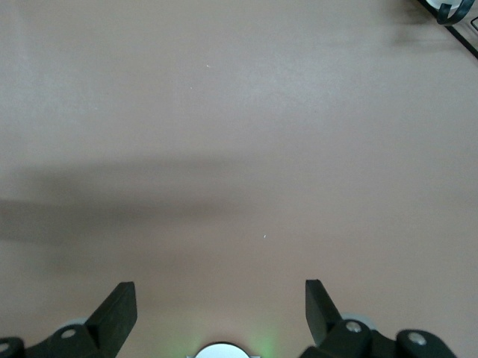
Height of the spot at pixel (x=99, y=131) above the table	0.0cm
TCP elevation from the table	44.5cm
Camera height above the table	59.1cm
